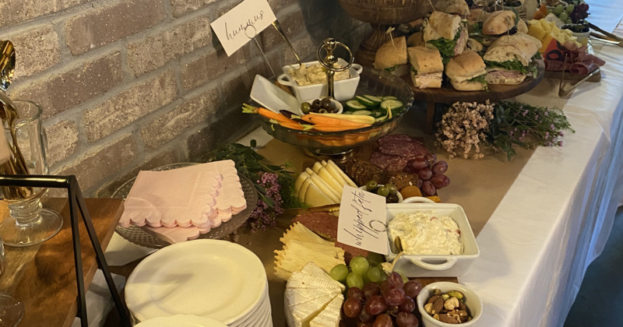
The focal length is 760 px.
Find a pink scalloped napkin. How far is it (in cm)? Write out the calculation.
Location: (184, 199)
Endpoints: (122, 215), (241, 188)
Apparent size = √((241 - 122)² + (215 - 188)²) = 122 px
Actual size ≈ 16.8 cm
Distance = focal length × actual size / apparent size = 760 × 16.8 / 122 = 104.7 cm
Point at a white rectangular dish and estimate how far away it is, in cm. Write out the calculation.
Location: (435, 260)
Endpoints: (387, 211), (469, 266)
Apparent size = √((469 - 387)² + (266 - 211)²) = 99 px
Actual size ≈ 13.5 cm
Distance = focal length × actual size / apparent size = 760 × 13.5 / 99 = 103.6 cm
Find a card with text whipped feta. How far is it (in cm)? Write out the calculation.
Location: (363, 220)
Endpoints: (350, 186), (373, 251)
Apparent size = √((373 - 350)² + (251 - 186)²) = 69 px
Actual size ≈ 9.8 cm
Distance = focal length × actual size / apparent size = 760 × 9.8 / 69 = 107.9 cm
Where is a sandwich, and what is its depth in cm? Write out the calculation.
Location: (512, 59)
Endpoints: (487, 76), (539, 40)
Apparent size = √((539 - 487)² + (76 - 40)²) = 63 px
Actual size ≈ 11.6 cm
Distance = focal length × actual size / apparent size = 760 × 11.6 / 63 = 139.9 cm
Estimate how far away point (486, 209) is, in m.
1.218
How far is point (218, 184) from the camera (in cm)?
108.4
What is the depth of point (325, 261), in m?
1.049
